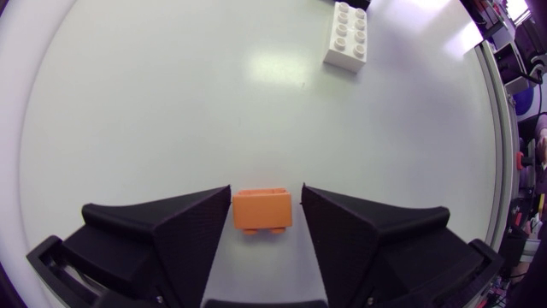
1. What's the z-distance of the point at column 342, row 102 from the camera? In cm, please. No need to be exact. Leave out the unit.
14
2. What's the z-distance of the point at column 314, row 209 from the camera? In cm, please. No need to be exact. Leave out the unit.
11
3. What's the z-distance of the point at column 300, row 26 from the camera? In cm, please. No need to be exact. Leave out the unit.
15
4. What's the z-distance of the point at column 345, row 173 from the camera? In cm, please. No need to be exact. Leave out the unit.
13
5. What's the z-distance of the point at column 353, row 19 from the camera? In cm, please. No need to be exact. Leave out the unit.
14
6. What's the z-distance of the point at column 242, row 245 from the camera? In cm, please. No need to be exact. Leave out the unit.
12
7. Range to the point at column 180, row 70? In cm, please. No need to be exact. Leave out the unit.
15
